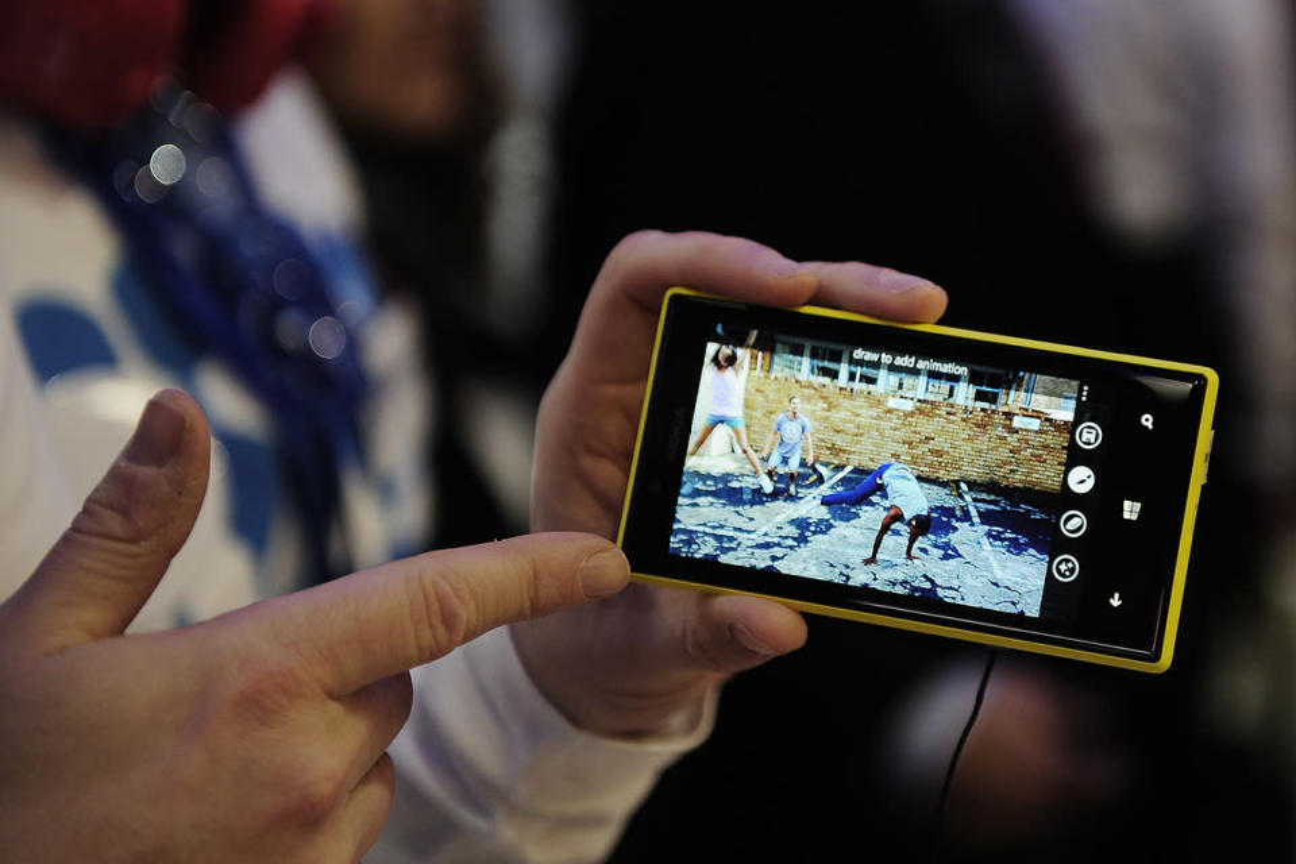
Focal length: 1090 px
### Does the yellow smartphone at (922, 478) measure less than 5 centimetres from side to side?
no

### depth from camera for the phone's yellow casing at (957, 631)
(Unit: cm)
24.3 centimetres

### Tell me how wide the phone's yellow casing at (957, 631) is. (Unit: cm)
6.7 centimetres

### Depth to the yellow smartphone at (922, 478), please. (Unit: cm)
25.4 centimetres

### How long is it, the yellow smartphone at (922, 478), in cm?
13.0 centimetres

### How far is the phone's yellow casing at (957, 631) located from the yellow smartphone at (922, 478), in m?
0.036 metres

